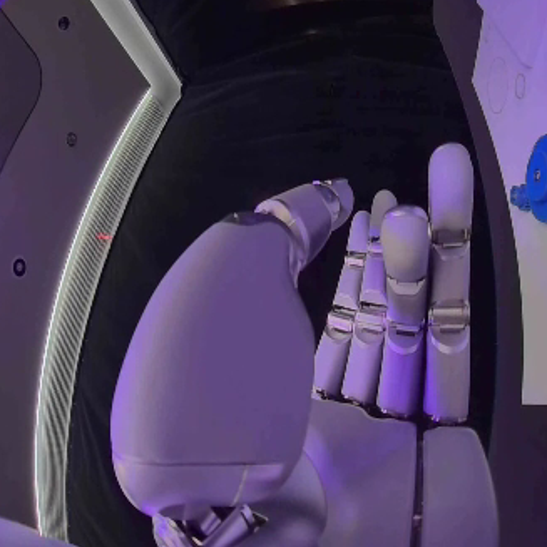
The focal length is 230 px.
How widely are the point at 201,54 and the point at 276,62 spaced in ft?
2.371

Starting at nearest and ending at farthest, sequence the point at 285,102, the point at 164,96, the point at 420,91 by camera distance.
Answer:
the point at 420,91
the point at 285,102
the point at 164,96

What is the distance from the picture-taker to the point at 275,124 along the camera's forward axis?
3.119 ft

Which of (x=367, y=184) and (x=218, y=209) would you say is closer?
(x=367, y=184)

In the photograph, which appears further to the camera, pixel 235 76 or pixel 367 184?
pixel 235 76

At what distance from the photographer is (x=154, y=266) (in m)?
1.018

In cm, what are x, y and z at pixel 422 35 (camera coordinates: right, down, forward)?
(70.5, -94.0, 71.2)

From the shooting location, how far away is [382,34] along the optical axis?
0.834 meters

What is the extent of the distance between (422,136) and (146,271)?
1.279 metres

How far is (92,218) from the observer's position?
1.166 metres

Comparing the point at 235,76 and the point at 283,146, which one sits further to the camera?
the point at 235,76

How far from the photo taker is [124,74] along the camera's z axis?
1.242 m

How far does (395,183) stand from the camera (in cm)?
64.1

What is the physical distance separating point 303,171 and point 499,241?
696 millimetres

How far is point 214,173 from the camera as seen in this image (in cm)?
102.5

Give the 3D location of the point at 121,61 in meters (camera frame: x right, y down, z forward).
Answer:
(-1.179, -1.249, 1.203)

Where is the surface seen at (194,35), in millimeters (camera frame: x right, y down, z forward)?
(-603, -1356, 1242)

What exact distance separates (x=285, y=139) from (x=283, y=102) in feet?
0.712

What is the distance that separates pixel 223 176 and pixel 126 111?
1.069 meters

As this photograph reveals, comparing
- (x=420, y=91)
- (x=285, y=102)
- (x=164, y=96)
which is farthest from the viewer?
(x=164, y=96)

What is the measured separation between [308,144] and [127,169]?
124.1 centimetres

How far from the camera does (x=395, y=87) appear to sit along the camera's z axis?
2.375 feet

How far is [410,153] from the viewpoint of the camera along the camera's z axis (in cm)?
63.5
